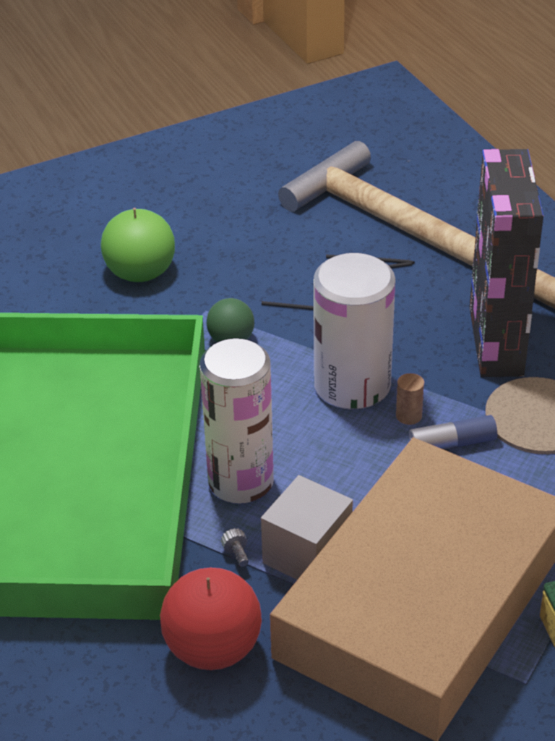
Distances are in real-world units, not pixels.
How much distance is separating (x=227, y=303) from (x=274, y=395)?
9.4 centimetres

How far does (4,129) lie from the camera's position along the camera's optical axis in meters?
2.996

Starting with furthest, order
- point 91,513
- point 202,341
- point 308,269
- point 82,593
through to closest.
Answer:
1. point 308,269
2. point 202,341
3. point 91,513
4. point 82,593

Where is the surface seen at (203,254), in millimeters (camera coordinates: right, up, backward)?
(-71, 111, -1458)

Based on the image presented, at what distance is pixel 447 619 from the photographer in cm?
105.6

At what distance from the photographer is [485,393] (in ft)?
4.280

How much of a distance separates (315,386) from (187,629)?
12.32 inches

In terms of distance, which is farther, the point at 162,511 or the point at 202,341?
the point at 202,341

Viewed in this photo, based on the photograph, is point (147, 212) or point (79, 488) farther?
point (147, 212)

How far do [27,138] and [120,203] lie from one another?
1513 millimetres

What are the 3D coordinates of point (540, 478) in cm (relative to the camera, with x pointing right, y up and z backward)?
(21.2, -8.7, -122.6)

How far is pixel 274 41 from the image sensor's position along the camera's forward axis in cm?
323.4

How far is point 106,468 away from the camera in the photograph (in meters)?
1.239

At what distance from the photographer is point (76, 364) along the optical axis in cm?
133.5

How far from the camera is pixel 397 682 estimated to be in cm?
102.5

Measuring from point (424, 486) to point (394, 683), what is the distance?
7.00 inches

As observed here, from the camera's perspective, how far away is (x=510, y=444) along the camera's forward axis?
49.32 inches
